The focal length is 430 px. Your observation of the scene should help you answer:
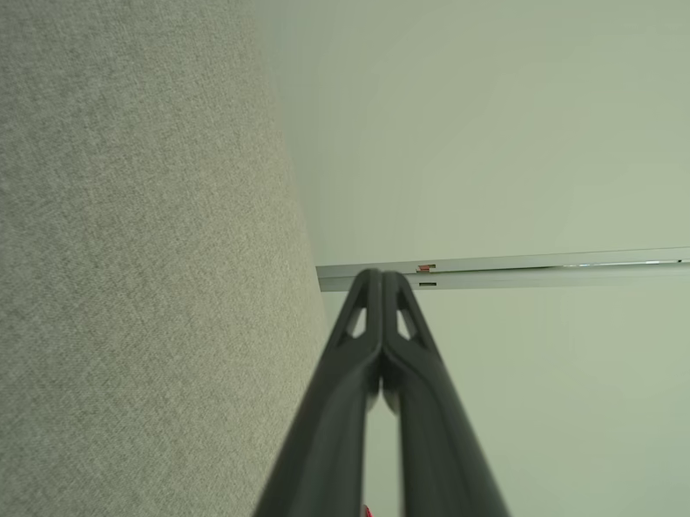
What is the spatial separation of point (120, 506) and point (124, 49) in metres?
0.191

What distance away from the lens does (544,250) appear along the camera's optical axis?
73.7cm

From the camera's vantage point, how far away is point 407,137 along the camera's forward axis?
2.214 feet

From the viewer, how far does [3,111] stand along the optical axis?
13.5 centimetres

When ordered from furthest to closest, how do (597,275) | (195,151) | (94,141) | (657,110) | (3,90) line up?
1. (597,275)
2. (657,110)
3. (195,151)
4. (94,141)
5. (3,90)

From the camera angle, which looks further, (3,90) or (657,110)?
(657,110)

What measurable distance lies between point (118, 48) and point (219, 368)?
0.544 feet

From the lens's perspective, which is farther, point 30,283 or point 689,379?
point 689,379

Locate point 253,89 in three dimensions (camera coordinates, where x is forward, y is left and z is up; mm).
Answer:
(323, 67, 124)

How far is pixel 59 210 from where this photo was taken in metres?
0.153

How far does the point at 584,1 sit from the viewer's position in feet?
1.815

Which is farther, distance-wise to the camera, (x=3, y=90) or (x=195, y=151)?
(x=195, y=151)

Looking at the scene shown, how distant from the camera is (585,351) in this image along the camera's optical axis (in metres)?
0.821

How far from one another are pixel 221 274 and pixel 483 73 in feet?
1.711

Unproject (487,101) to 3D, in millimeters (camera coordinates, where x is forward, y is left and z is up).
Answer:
(627, -210, 230)

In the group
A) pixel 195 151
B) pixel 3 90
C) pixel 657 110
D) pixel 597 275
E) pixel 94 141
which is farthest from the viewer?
pixel 597 275

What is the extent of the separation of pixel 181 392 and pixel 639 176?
0.713 m

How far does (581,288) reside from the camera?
75.7 cm

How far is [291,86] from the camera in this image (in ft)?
2.166

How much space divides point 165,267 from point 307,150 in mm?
539

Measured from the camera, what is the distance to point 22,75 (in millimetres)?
141

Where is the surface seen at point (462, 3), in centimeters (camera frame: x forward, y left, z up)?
(56.7, -15.6, 33.9)

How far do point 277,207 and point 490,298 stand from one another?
572mm
